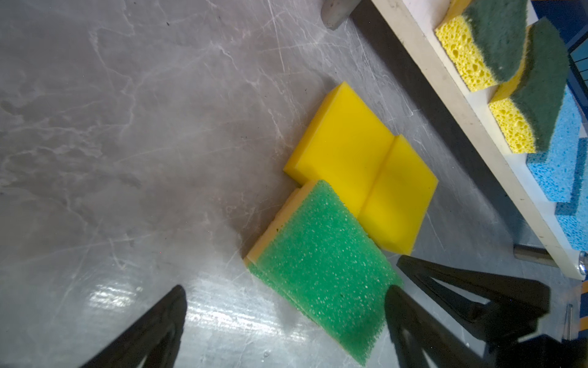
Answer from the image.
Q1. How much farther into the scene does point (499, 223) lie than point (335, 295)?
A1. Close to 18.6 centimetres.

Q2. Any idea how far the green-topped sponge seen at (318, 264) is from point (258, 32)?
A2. I get 17.6 centimetres.

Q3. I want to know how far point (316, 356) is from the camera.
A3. 18.4 centimetres.

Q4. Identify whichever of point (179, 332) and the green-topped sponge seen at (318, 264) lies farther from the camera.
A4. The more distant is the green-topped sponge seen at (318, 264).

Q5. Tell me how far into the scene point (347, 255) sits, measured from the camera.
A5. Close to 14.8 centimetres.

